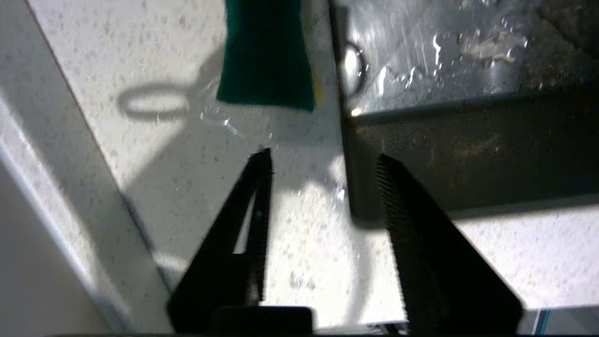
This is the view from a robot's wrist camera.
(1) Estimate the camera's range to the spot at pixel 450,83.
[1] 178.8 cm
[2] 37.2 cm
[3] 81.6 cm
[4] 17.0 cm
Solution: 2
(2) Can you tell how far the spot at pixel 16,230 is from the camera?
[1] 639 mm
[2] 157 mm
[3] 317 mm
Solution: 2
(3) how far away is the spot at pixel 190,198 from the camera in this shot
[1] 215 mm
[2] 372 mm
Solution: 1
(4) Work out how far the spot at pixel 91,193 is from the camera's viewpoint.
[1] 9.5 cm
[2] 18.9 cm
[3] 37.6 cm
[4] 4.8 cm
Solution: 2
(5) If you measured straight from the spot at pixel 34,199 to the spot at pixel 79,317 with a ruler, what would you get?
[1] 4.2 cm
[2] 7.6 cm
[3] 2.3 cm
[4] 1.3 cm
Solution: 2
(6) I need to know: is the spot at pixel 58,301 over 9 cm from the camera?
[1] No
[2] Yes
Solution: 2
